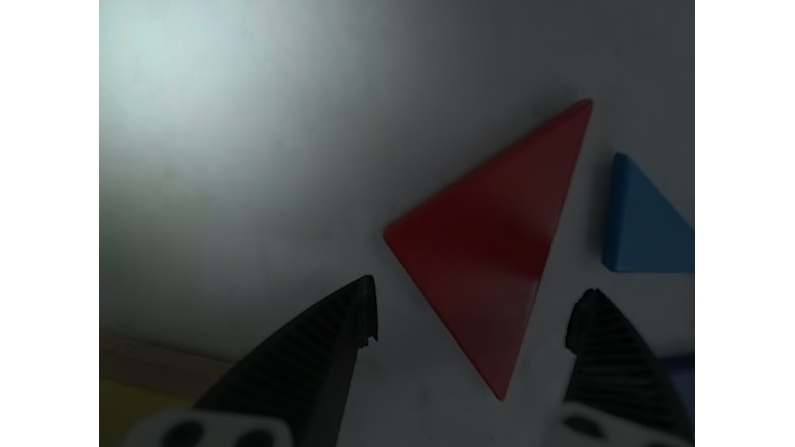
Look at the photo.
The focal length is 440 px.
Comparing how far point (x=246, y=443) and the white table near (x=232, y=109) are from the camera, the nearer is point (x=246, y=443).
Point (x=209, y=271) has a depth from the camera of 6 inches.
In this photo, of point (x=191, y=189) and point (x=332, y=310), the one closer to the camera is point (x=332, y=310).
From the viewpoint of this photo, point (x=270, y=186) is 6 inches away.
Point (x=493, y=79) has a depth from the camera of 6 inches.
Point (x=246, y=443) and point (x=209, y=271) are 4 inches apart.
